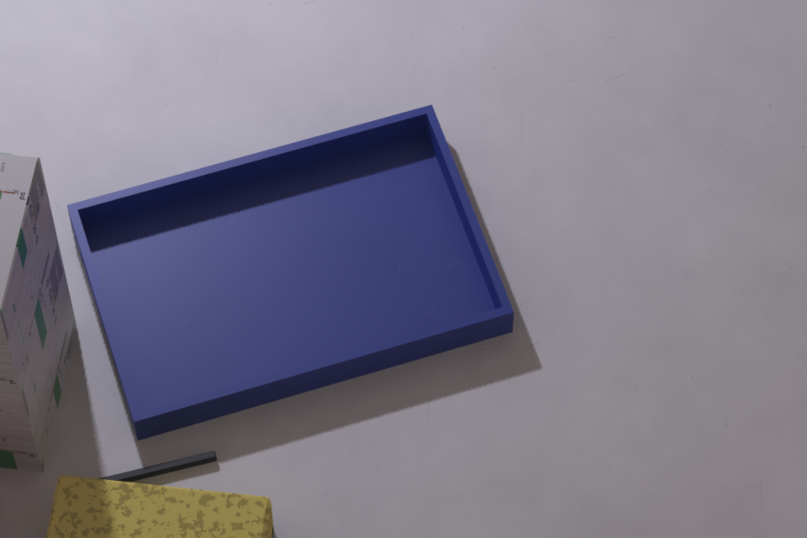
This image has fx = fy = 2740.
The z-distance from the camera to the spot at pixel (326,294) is 145 cm.
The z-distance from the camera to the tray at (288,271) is 146 cm.
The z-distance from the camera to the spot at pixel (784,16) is 154 cm.
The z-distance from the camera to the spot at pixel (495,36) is 154 cm.
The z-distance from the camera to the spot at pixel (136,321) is 144 cm.
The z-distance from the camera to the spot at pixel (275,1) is 155 cm.
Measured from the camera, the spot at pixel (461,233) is 147 cm away.
